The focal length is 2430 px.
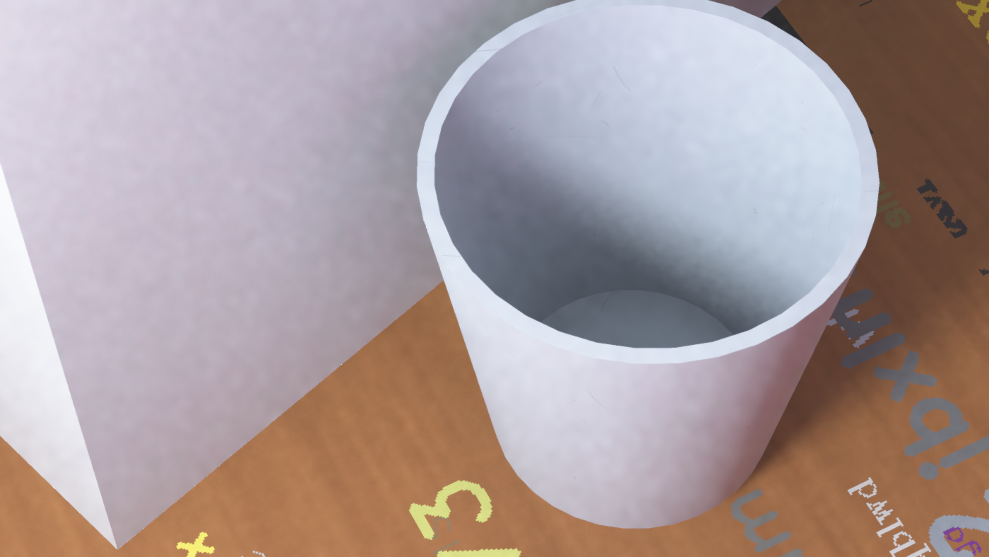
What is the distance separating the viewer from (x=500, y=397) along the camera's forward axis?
439mm

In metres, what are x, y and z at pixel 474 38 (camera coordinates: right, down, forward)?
(-0.004, -0.044, 0.448)

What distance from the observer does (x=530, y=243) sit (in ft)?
1.548

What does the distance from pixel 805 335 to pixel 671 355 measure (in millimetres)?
28

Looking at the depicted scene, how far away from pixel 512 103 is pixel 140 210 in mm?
79

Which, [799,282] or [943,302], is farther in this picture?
[943,302]

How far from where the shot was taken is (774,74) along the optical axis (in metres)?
0.438

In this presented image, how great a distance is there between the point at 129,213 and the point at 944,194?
191mm

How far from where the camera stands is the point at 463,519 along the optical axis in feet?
1.539

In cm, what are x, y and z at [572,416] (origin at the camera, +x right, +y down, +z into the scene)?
(1.4, 2.4, 42.2)

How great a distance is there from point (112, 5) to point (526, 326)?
8.8cm

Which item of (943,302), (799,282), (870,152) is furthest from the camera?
(943,302)

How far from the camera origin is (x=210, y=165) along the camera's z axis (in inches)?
16.03

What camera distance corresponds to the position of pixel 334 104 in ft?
1.395

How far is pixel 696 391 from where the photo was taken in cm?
40.8

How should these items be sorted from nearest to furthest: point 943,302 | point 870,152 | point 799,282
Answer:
1. point 870,152
2. point 799,282
3. point 943,302

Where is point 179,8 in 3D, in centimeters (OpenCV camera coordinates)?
(-4.9, -4.1, 37.3)

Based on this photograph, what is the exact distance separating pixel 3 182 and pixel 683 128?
0.143 meters

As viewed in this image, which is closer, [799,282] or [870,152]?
[870,152]

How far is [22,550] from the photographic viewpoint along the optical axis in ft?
1.530

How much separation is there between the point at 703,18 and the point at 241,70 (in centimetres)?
9.0

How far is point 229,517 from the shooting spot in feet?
1.542

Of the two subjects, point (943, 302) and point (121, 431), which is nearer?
point (121, 431)
